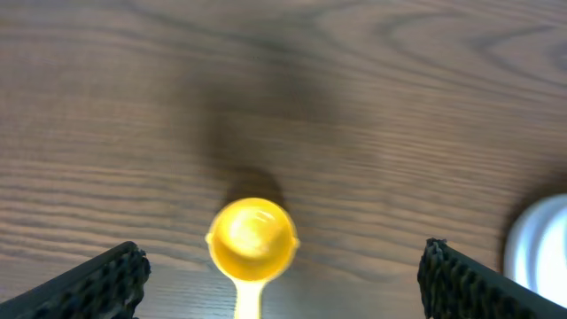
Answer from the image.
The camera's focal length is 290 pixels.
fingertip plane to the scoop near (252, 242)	0.114 m
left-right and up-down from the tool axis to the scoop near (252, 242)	left 0.027 m; down 0.095 m
